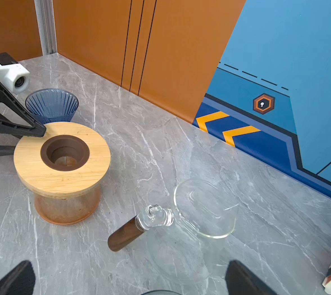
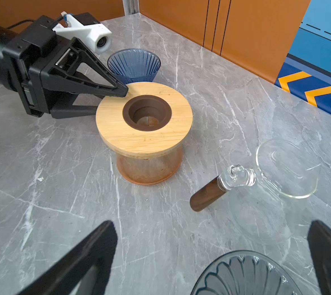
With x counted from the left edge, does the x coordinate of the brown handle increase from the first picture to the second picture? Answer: Yes.
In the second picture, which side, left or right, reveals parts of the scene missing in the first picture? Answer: Left.
